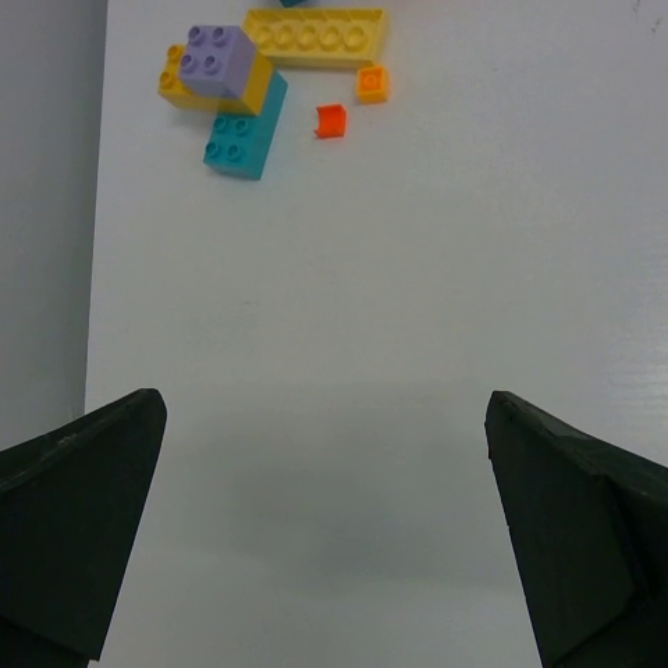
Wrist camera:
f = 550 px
To bring the tool in line with the purple brick at (217, 61), nudge it left.
The TCP must translate sideways to align with the teal brick at (238, 145), by 2.2 inches to the left.
Along the tool axis, the teal brick at (238, 145) sits beyond the tool tip by 8.3 inches.
Depth-wise, along the approach, the purple brick at (217, 61) lies in front of the fingers by 8.2 inches.
